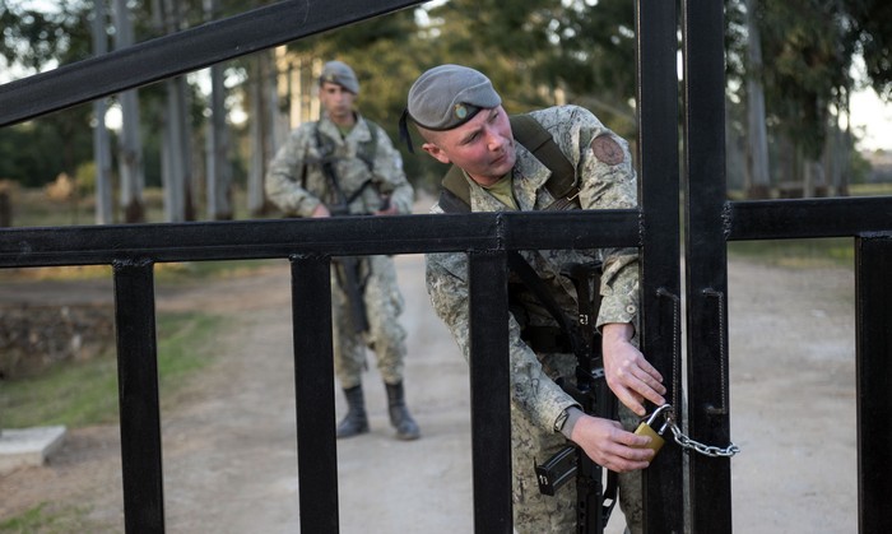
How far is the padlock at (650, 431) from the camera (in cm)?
223.6
